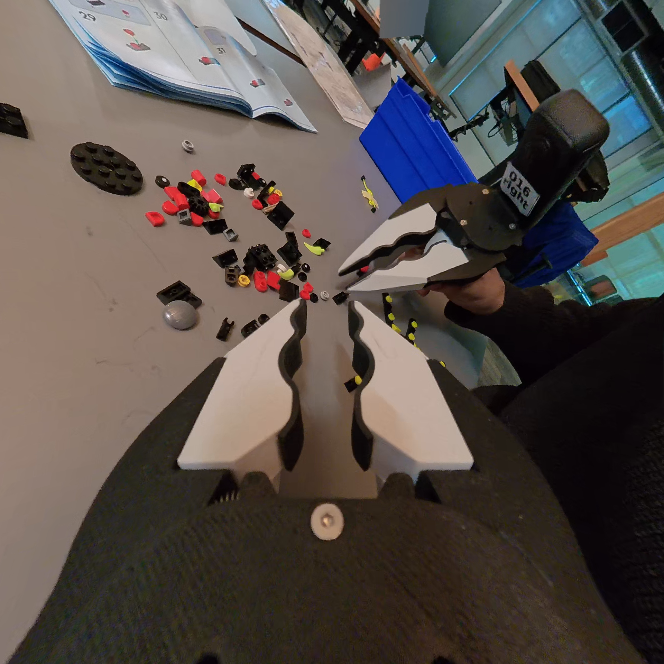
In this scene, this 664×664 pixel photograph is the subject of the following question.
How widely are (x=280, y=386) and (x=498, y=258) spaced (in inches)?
9.00

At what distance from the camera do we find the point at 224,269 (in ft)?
0.61

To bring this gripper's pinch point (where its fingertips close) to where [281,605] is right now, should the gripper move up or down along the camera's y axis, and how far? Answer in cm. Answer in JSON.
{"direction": "down", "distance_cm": 5.5}

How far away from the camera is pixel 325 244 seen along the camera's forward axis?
0.27 metres

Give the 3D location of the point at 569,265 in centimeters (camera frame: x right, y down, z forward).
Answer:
(182.0, -50.7, 213.2)

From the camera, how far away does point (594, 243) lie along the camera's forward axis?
6.733ft

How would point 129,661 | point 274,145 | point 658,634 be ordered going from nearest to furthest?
point 129,661 → point 658,634 → point 274,145

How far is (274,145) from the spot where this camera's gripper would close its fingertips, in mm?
245

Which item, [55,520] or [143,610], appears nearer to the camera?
[143,610]

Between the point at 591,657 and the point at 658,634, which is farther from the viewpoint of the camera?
the point at 658,634

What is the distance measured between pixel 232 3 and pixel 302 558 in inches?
24.23

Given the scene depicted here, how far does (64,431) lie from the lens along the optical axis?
0.342 ft

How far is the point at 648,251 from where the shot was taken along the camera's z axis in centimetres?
413.9

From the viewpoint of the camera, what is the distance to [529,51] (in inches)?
195.57

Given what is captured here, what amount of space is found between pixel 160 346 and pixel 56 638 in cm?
11.5

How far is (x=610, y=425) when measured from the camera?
0.638 ft

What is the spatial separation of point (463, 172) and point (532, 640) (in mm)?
741

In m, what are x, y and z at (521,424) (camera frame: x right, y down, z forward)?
(0.172, 0.084, 0.252)

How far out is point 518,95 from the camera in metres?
1.38

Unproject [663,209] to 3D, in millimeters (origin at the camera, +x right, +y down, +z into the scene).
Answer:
(2333, -866, 1963)

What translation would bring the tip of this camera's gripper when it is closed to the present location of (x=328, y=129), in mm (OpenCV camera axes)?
(-6, -298, 276)

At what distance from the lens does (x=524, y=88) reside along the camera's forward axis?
131.3cm

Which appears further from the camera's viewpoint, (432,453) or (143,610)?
(432,453)

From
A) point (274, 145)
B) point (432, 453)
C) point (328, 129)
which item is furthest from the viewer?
point (328, 129)

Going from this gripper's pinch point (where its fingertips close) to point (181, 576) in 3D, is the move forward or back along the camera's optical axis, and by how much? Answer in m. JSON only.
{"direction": "back", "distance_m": 0.109}

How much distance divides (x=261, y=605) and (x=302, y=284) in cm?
20.8

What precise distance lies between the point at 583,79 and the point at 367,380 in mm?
7778
